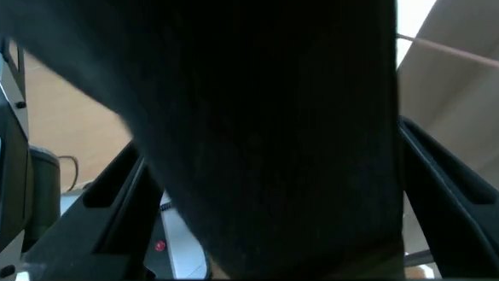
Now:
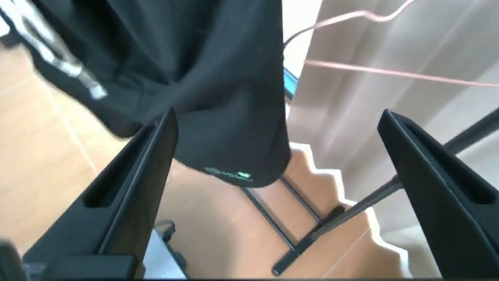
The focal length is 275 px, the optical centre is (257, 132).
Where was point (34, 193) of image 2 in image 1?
[112, 137]
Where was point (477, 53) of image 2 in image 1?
out of view
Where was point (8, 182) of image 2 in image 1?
[98, 122]
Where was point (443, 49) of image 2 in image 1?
out of view
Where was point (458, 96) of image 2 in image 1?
out of view
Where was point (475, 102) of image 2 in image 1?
out of view
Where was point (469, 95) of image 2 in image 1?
out of view
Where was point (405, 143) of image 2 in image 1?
on the gripper
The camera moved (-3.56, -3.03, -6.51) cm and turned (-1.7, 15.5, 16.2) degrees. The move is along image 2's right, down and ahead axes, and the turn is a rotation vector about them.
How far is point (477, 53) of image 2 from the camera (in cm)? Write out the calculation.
Same point in image 1: out of view, so can't triangulate
Estimated depth ≈ 50.1 cm
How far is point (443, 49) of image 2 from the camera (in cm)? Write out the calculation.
Same point in image 1: out of view, so can't triangulate
Estimated depth ≈ 54.4 cm
